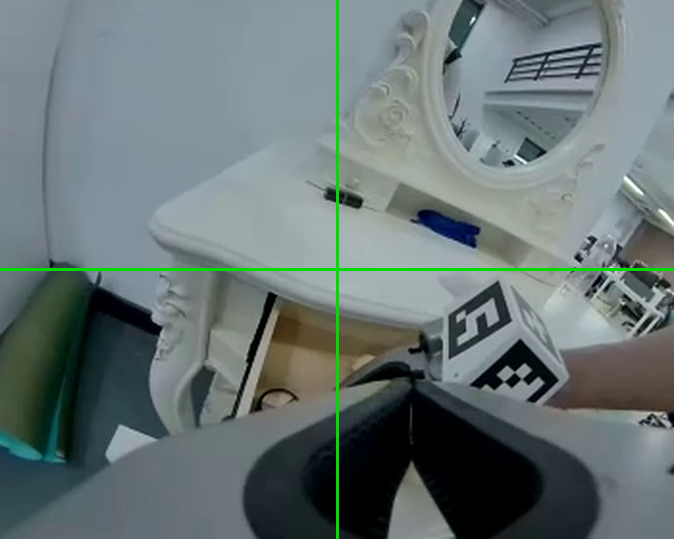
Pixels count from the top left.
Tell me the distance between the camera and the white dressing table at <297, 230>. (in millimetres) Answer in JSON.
{"value_mm": 402}
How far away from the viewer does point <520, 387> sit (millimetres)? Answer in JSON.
{"value_mm": 152}
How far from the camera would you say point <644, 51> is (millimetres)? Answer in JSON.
{"value_mm": 380}
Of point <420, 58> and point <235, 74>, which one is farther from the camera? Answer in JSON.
{"value": "point <235, 74>"}
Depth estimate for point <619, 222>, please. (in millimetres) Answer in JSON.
{"value_mm": 4003}
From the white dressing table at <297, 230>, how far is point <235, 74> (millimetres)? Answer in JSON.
{"value_mm": 475}
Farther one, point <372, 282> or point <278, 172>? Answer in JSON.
{"value": "point <278, 172>"}
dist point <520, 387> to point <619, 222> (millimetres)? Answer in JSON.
{"value_mm": 6722}
